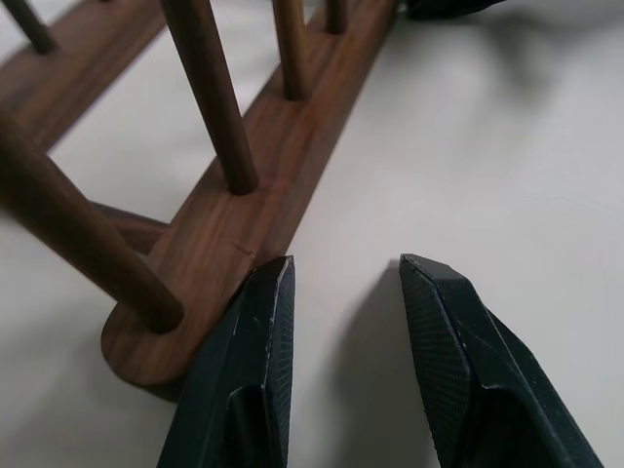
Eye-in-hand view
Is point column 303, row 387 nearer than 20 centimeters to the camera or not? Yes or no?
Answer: Yes
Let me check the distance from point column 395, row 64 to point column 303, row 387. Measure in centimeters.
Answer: Roughly 12.4 centimeters
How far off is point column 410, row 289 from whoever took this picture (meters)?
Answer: Roughly 0.099 meters
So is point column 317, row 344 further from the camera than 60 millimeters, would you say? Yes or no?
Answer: Yes
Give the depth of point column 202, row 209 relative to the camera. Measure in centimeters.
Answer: Roughly 9.9 centimeters
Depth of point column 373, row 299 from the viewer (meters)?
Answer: Roughly 0.101 meters
